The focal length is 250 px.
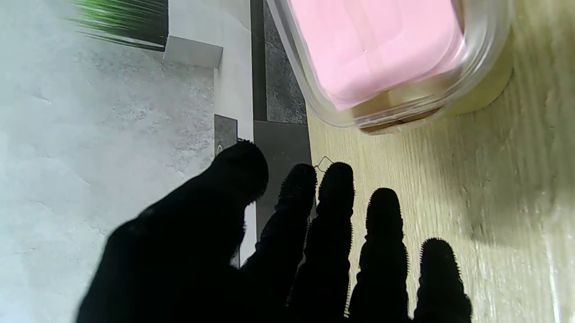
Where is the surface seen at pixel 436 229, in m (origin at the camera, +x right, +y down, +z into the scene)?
(0.108, 0.049, 0.185)

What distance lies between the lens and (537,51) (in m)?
0.121

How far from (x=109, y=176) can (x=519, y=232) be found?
421 millimetres

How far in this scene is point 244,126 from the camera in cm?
41.6

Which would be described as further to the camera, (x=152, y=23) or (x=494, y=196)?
(x=152, y=23)

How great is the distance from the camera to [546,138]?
12.2 cm

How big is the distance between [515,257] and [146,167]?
0.398 metres

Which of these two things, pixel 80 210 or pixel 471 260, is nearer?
pixel 471 260

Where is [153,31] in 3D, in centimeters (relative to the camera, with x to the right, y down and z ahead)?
(-21.9, -20.8, 38.1)

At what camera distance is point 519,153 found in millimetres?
134

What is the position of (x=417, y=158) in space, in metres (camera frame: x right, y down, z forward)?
(0.101, -0.005, 0.199)

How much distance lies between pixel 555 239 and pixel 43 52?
0.539 meters

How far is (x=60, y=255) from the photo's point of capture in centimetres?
29.5

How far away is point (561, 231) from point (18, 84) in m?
0.535

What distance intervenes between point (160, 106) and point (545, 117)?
0.415 metres

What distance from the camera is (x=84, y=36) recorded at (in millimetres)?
343

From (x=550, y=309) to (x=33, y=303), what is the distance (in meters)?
0.473

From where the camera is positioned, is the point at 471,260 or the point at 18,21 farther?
the point at 18,21

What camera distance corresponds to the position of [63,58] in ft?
1.079

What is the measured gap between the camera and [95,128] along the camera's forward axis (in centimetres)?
33.2

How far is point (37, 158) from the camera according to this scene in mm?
301
